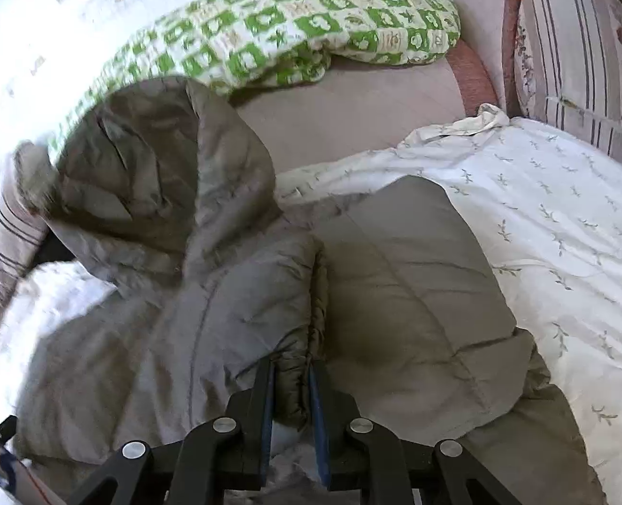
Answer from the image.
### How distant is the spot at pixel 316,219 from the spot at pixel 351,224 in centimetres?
The estimated distance from the spot at pixel 316,219 to the spot at pixel 351,224 is 7 centimetres.

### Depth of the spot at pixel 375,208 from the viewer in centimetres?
In camera coordinates, the spot at pixel 375,208 has a depth of 22 centimetres.

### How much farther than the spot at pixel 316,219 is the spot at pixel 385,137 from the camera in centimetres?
The spot at pixel 385,137 sits deeper in the scene than the spot at pixel 316,219, by 14 centimetres.

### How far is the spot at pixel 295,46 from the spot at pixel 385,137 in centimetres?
The actual distance between the spot at pixel 295,46 and the spot at pixel 385,137 is close to 20 centimetres.

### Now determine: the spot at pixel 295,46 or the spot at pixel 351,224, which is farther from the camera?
Of the spot at pixel 295,46 and the spot at pixel 351,224, the one with the larger depth is the spot at pixel 295,46.

